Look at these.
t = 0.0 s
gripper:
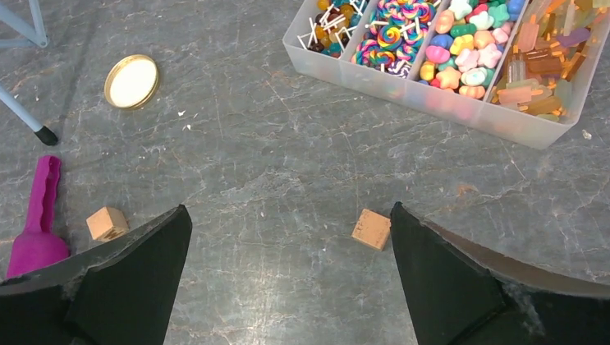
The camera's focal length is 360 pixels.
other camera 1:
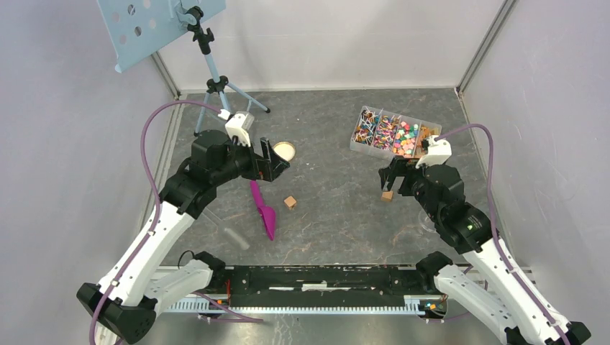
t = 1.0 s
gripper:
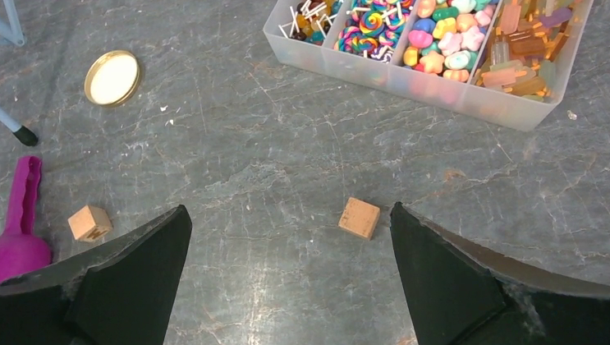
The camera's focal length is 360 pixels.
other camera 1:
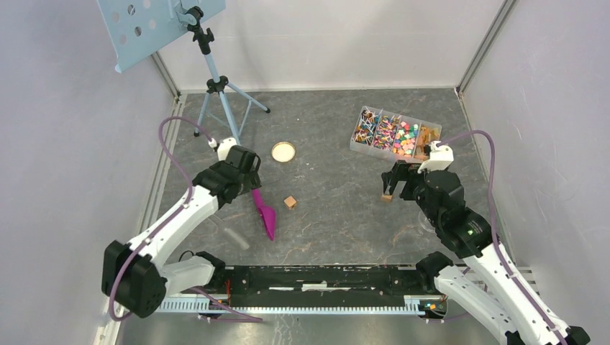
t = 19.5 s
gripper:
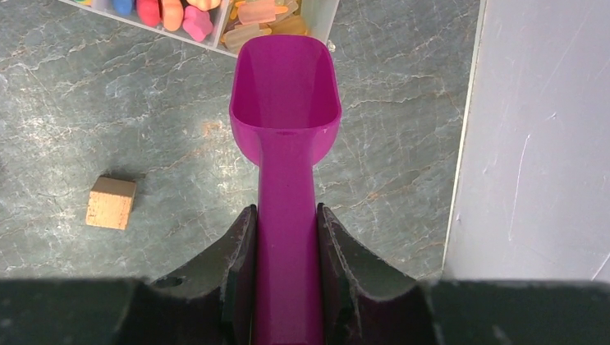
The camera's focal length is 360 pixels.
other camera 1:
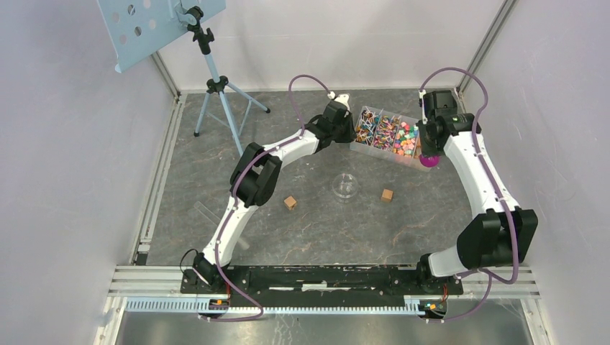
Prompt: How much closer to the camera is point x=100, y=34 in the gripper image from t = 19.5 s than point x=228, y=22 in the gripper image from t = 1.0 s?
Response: 21.9 centimetres

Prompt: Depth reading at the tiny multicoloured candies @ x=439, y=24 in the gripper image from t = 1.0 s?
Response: about 35.7 centimetres

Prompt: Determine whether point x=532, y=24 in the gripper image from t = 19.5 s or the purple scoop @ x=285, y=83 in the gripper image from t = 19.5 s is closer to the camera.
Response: the purple scoop @ x=285, y=83 in the gripper image from t = 19.5 s

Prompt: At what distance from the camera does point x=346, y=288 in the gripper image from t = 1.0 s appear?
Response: about 34.3 centimetres

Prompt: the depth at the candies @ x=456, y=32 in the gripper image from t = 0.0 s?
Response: about 37.0 centimetres

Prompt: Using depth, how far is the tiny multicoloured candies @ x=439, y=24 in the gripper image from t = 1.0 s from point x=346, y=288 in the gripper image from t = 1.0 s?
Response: about 27.6 centimetres

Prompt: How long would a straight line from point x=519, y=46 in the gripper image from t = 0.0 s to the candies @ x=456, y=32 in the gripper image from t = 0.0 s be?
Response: about 6.1 centimetres

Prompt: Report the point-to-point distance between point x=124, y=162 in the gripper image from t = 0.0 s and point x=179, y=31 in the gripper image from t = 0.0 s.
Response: about 20.6 centimetres

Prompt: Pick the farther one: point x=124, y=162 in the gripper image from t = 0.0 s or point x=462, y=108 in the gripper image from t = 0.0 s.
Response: point x=124, y=162 in the gripper image from t = 0.0 s

